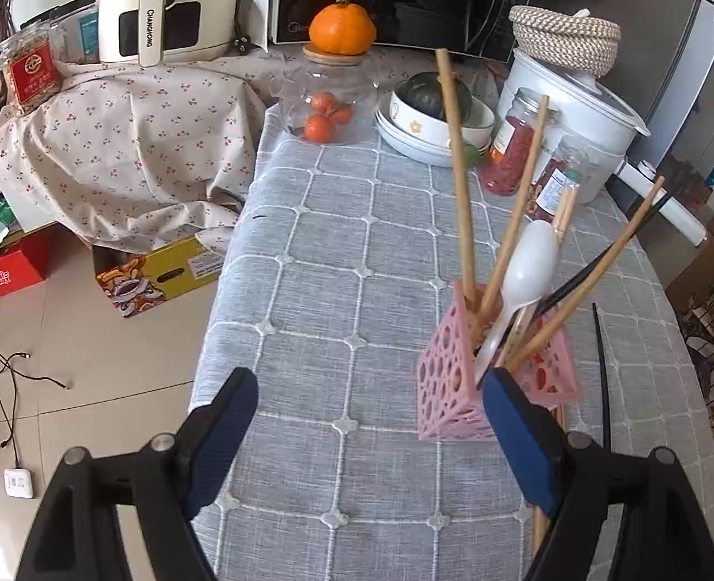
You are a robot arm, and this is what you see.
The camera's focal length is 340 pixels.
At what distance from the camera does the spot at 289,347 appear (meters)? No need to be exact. The depth is 0.26 m.
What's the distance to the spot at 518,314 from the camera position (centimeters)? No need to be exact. The spot at 518,314 sits about 20 cm away.
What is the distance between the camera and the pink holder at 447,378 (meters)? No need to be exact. Estimated at 0.19 m.
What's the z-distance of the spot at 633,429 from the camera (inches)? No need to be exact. The depth is 10 in.
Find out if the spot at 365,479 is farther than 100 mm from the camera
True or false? true
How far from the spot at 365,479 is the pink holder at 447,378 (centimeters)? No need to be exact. I'd say 10 cm.
